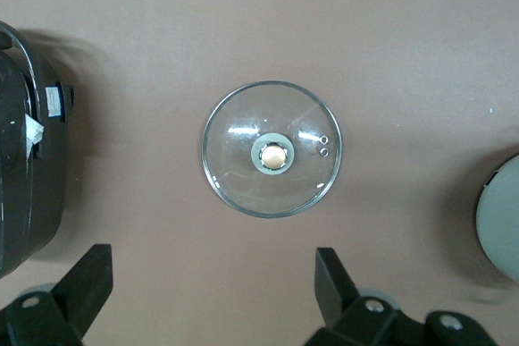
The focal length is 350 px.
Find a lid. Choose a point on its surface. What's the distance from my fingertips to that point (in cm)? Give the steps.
Where the fingertips would meet: at (214, 266), depth ≈ 16.4 cm
Lid: at (272, 148), depth ≈ 54.4 cm
Ahead = object depth - fingertip depth = 54.4 - 16.4 = 38.0 cm
Right of the fingertips ≈ 6.7 cm
Down from the fingertips ≈ -4.1 cm
Distance = √(ahead² + right² + down²) = √(38.0² + 6.7² + (-4.1)²) = 38.8 cm
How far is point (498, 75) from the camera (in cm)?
57.4
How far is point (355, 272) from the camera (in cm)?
62.6
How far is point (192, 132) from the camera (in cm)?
60.6
